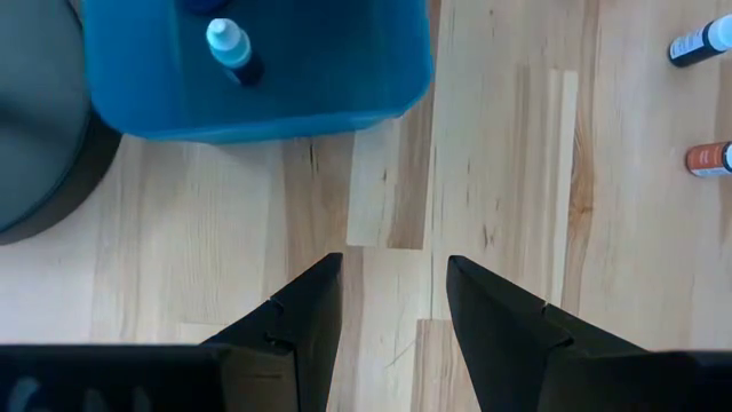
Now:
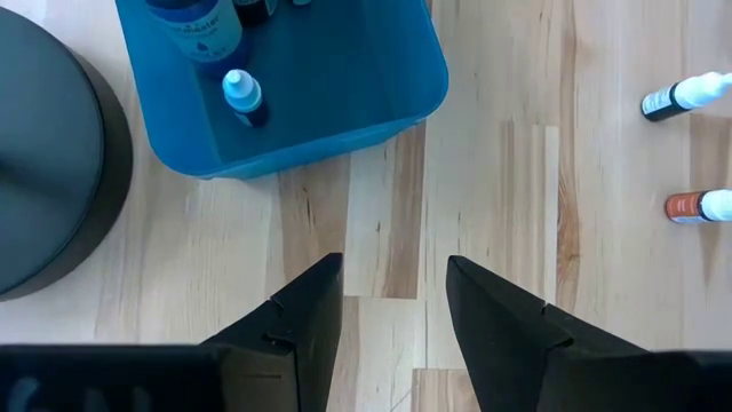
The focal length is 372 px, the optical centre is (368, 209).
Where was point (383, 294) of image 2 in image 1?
[388, 244]
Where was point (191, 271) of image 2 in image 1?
[191, 218]
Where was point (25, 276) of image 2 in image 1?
[19, 217]
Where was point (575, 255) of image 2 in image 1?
[588, 208]
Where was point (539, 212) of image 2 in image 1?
[552, 162]
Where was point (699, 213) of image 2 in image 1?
[723, 164]
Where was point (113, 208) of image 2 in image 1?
[108, 152]
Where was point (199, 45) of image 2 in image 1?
out of view
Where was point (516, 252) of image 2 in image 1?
[527, 203]
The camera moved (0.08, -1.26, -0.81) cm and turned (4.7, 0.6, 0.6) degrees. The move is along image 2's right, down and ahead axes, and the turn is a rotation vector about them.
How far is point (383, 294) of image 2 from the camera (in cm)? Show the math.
In image 1: (388, 244)
Lens distortion: small
With the camera's turn undone = (388, 244) rotated by (-4.7, -0.6, -0.6) degrees = (385, 275)
Disparity in y = 275 − 294 = -19 px
Pixels from centre = 275 − 209 = 66 px
Depth = (focal length × move down − pixels from centre × move ahead) ÷ disparity = (372 × (-1.26) − 66 × (-0.81)) ÷ (-19) = (-468.72 − (-53.46)) ÷ (-19) = -415.26 ÷ (-19) = 21.9 cm
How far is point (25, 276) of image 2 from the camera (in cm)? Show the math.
In image 1: (19, 217)
Lens distortion: small
With the camera's turn undone = (19, 217) rotated by (-4.7, -0.6, -0.6) degrees = (10, 252)
Disparity in y = 252 − 276 = -24 px
Pixels from centre = 252 − 209 = 43 px
Depth = (focal length × move down − pixels from centre × move ahead) ÷ disparity = (372 × (-1.26) − 43 × (-0.81)) ÷ (-24) = (-468.72 − (-34.83)) ÷ (-24) = -433.89 ÷ (-24) = 18.1 cm
